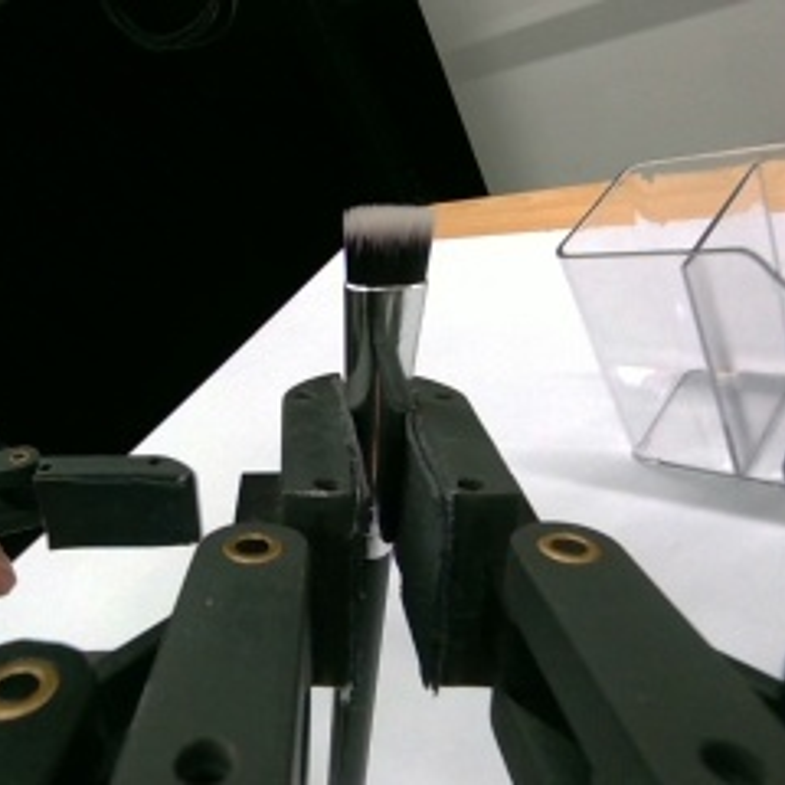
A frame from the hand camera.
The real width of the thin dark brush located at (390,230) is roughly 1.1 cm.
The thin dark brush located at (390,230) appears at a camera distance of 9.1 cm.
